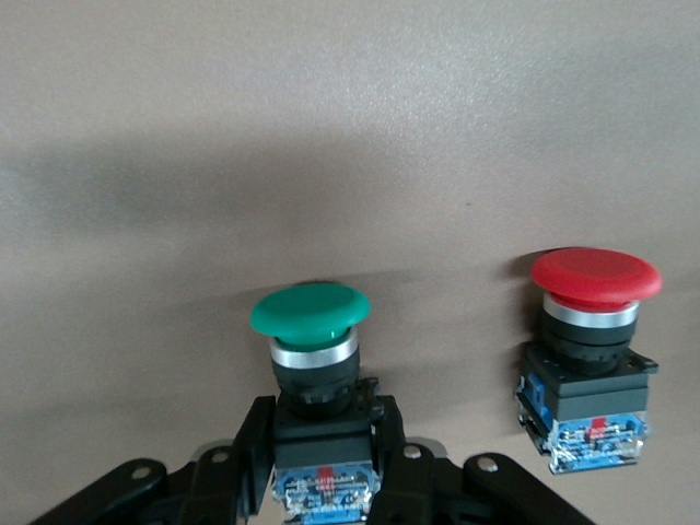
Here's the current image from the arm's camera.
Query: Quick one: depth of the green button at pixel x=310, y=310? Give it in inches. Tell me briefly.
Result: Estimated at 5.3 inches.
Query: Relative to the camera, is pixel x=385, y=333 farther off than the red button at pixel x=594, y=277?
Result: Yes.
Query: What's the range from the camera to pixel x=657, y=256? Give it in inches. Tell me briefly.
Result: About 6.2 inches.
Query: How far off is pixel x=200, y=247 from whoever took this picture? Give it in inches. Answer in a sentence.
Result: I'd estimate 5.7 inches.
